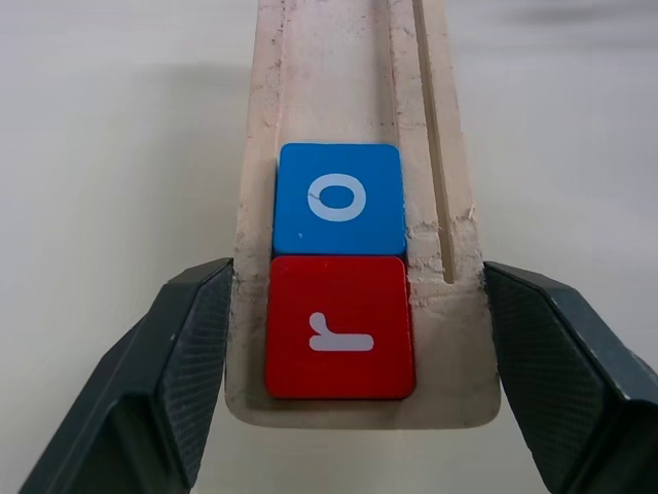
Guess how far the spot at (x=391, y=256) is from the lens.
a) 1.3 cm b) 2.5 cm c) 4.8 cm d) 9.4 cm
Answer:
d)
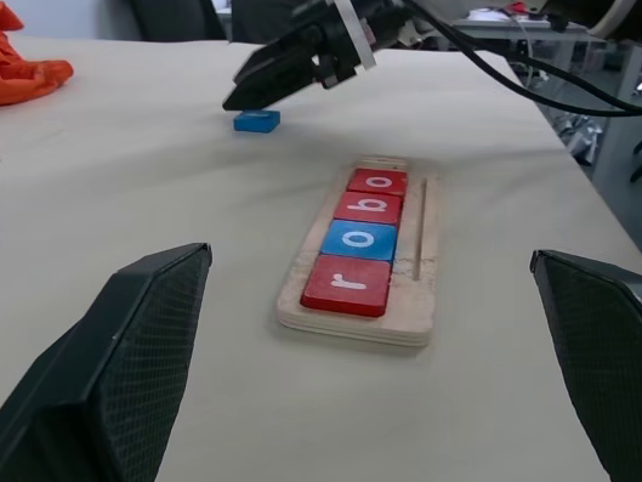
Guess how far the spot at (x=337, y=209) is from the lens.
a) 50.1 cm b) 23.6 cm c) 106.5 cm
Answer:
b)
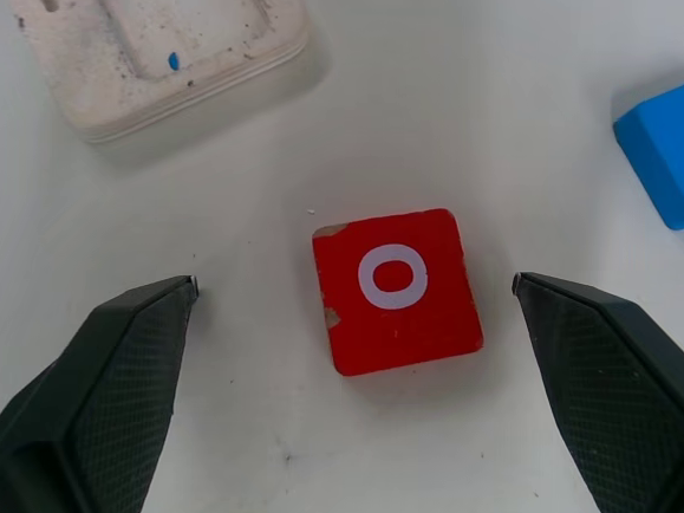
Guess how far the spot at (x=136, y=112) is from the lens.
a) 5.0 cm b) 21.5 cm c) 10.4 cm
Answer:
c)
